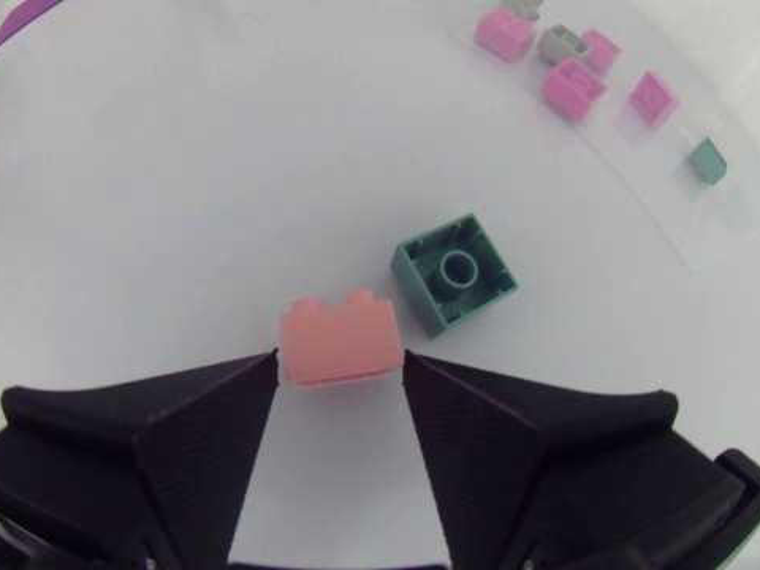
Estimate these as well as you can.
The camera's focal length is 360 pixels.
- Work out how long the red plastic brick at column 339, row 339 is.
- close to 32 millimetres
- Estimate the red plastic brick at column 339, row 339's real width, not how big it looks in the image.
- My estimate is 20 millimetres.
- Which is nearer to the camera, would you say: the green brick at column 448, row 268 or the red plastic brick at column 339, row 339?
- It's the red plastic brick.
